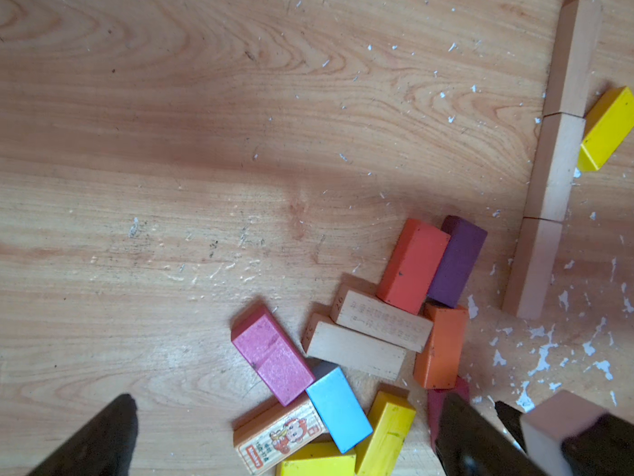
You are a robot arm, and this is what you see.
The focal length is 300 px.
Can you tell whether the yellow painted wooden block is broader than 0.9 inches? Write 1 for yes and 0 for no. 1
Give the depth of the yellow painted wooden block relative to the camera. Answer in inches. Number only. 9.6
